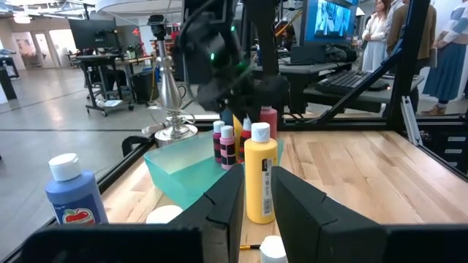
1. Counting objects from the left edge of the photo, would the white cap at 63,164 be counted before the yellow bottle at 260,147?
yes
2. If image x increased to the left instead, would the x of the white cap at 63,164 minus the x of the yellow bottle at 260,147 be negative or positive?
positive
